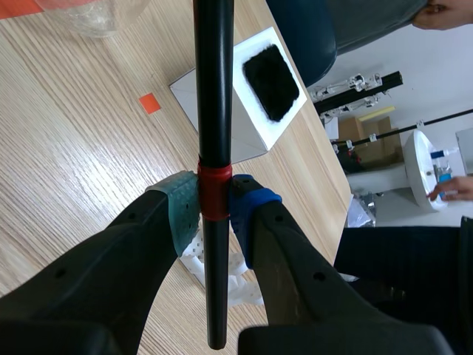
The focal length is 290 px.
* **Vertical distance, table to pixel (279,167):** 0.00 m
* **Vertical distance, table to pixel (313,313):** 0.22 m
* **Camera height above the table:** 0.25 m
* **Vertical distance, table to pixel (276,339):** 0.22 m
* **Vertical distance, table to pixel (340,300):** 0.23 m
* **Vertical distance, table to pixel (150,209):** 0.17 m
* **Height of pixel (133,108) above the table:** 0.00 m
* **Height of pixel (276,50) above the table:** 0.08 m
